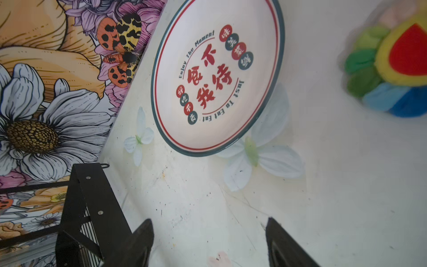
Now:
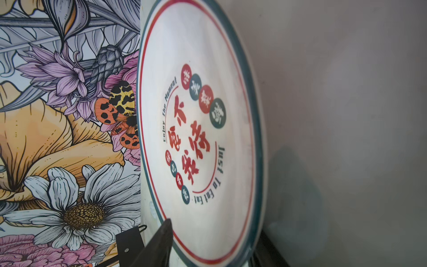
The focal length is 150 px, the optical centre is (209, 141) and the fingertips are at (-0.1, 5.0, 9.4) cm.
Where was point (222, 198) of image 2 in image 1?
[232, 113]
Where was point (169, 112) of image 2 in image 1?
[196, 55]
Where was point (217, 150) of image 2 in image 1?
[237, 83]
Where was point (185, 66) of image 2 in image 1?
[227, 26]
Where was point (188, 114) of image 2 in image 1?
[218, 58]
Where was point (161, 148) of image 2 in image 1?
[174, 83]
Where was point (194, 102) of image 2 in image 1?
[228, 51]
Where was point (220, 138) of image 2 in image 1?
[243, 75]
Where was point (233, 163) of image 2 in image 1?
[249, 90]
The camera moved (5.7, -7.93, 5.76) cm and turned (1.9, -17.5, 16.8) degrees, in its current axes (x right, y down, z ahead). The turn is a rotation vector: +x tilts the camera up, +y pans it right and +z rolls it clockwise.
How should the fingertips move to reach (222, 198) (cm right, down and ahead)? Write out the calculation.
Match in image 1: (232, 113)
Lens distortion: small
Corrected for the turn = (232, 113) rotated by (-1.9, 17.5, -16.8) degrees = (272, 103)
Shift in y = 103 - 198 = -95 px
Pixels from centre = 103 - 141 = -38 px
Depth = (focal length * move down - pixels from centre * move ahead) / shift = (150 * (-7.93) - (-38) * 5.76) / (-95) = (-1189.5 - (-218.88)) / (-95) = -970.62 / (-95) = 10.2 cm
Right of the camera: about 0.9 cm
Down from the camera: about 3.6 cm
Offset = (right, down, depth) - fingertips = (0.9, 3.6, 10.2) - (-0.1, 5.0, 9.4) = (1.0, -1.4, 0.8) cm
Would closing now pinch that exact spot? maybe
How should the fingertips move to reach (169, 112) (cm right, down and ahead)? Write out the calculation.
Match in image 1: (196, 55)
Lens distortion: small, but non-square pixels can throw off triangulation
Depth: about 16.3 cm
Right of the camera: about -4.3 cm
Down from the camera: about -3.0 cm
Offset = (right, down, depth) - fingertips = (-4.3, -3.0, 16.3) - (-0.1, 5.0, 9.4) = (-4.2, -8.0, 6.9) cm
Would closing now pinch that exact spot? no
